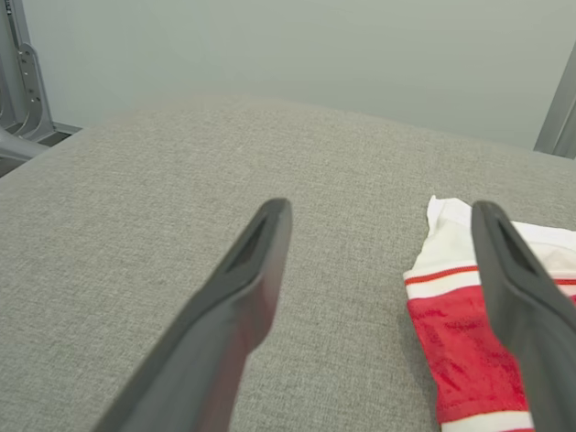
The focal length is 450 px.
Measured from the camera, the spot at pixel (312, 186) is 34 centimetres away.
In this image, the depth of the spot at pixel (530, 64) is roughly 64 centimetres.
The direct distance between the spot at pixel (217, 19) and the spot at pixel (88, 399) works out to 70 centimetres.
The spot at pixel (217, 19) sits 77 centimetres from the camera.
